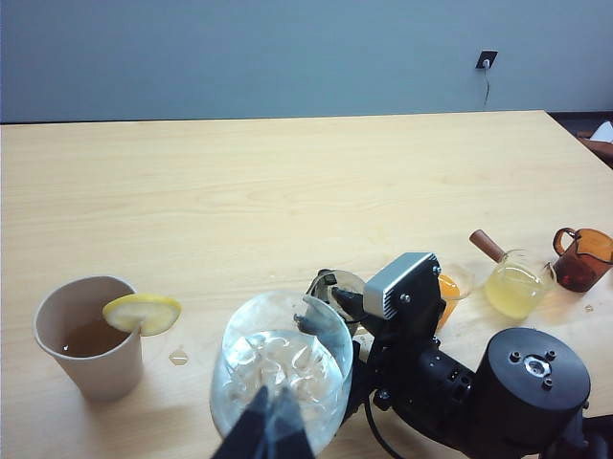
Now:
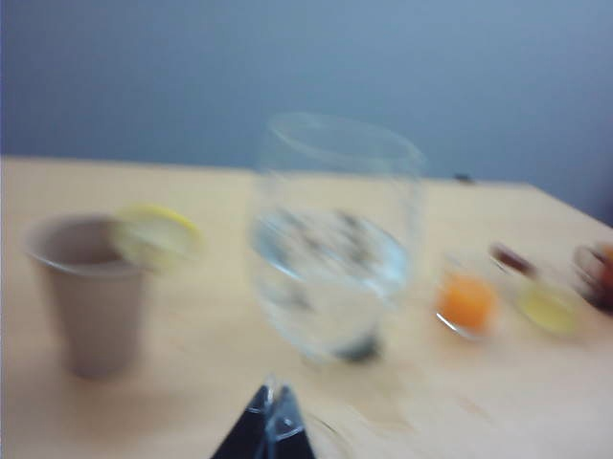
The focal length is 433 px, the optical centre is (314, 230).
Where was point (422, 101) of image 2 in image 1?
out of view
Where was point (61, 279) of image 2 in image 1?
[68, 363]
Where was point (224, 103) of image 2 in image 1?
out of view
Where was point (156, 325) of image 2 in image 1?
[156, 339]
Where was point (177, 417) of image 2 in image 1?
[178, 436]
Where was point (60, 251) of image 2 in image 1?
[63, 309]
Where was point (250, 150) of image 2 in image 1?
[249, 27]
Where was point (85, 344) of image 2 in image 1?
[97, 389]
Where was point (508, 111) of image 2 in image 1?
out of view
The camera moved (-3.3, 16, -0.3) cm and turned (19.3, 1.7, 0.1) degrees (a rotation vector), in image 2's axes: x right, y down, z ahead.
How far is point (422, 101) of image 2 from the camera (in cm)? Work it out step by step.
Same point in image 1: out of view, so can't triangulate
Depth ≈ 206.7 cm
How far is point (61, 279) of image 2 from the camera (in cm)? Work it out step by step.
Same point in image 1: (68, 363)
Lens distortion: small
With the camera's turn undone = (68, 363) rotated by (-19.3, -1.7, -0.1) degrees = (2, 555)
Parallax in y = 555 − 279 = 276 px
Pixels from centre = 555 − 230 = 325 px
Depth = (focal length × move down − pixels from centre × move ahead) ÷ parallax = (433 × 16 − 325 × (-0.3)) ÷ 276 = (6928 − (-97.5)) ÷ 276 = 7025.5 ÷ 276 = 25.5 cm
